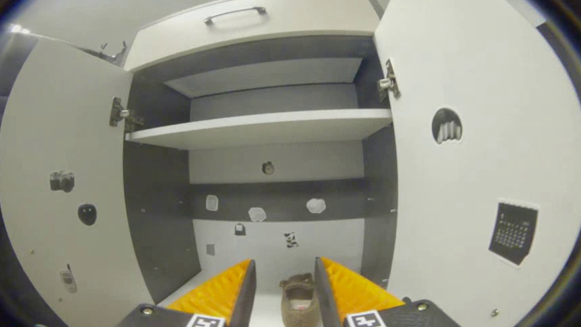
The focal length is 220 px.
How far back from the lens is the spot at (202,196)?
About 59.0 centimeters from the camera.
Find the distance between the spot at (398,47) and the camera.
Approximately 21.2 centimeters.
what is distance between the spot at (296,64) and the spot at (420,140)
Somewhere around 32.6 centimeters.
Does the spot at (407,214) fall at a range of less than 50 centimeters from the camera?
yes
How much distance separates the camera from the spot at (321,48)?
33.5 centimeters or so.
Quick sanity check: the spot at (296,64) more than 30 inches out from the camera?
no
